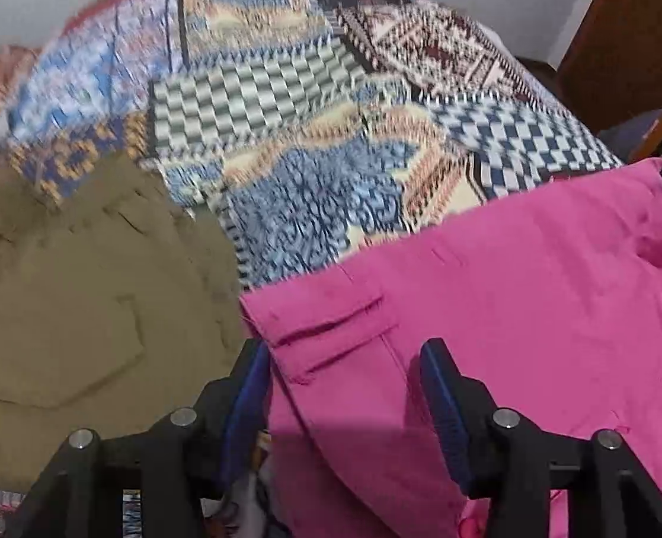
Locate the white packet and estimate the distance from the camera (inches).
white packet not found
